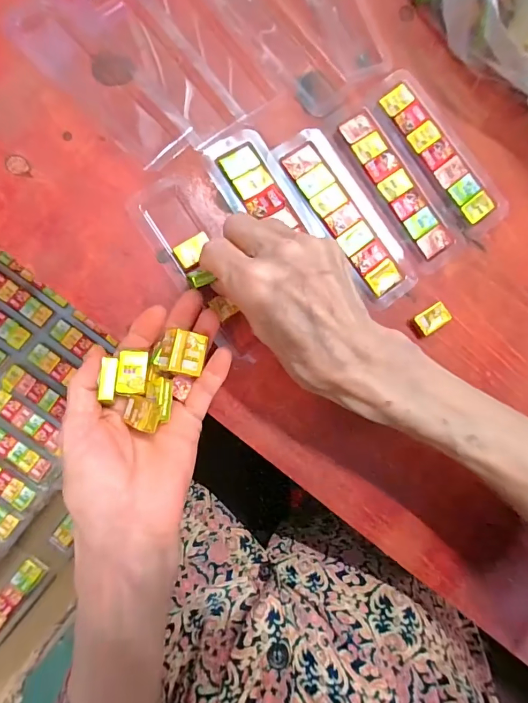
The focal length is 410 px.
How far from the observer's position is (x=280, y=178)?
0.954 feet

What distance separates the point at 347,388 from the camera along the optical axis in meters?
0.223

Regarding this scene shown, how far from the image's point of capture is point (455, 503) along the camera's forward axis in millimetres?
312

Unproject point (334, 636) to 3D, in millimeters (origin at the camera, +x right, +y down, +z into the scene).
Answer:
(52, 210, 303)

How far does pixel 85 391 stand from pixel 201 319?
0.079 metres

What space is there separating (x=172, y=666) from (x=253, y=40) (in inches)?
18.53

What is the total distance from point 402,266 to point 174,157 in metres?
0.180

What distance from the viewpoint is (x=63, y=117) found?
280 millimetres

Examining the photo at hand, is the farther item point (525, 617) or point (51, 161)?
point (525, 617)

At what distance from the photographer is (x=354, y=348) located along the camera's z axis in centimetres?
21.8

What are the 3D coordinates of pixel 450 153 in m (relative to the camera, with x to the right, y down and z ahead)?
(0.144, -0.153, 0.318)

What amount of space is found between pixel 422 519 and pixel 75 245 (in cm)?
31.2

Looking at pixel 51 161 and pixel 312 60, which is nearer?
pixel 51 161

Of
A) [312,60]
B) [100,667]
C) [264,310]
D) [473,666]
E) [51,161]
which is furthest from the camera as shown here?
[473,666]

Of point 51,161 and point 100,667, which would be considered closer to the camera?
point 100,667

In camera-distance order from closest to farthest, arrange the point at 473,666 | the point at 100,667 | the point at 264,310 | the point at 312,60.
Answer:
the point at 264,310, the point at 100,667, the point at 312,60, the point at 473,666

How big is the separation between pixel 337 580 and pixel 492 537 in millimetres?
127

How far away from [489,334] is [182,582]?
32.9cm

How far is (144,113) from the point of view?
288 mm

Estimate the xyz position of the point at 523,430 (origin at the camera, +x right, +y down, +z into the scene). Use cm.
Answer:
(14.3, 4.4, 22.6)

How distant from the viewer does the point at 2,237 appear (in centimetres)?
26.7

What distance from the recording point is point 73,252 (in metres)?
0.276

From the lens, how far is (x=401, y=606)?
1.069ft
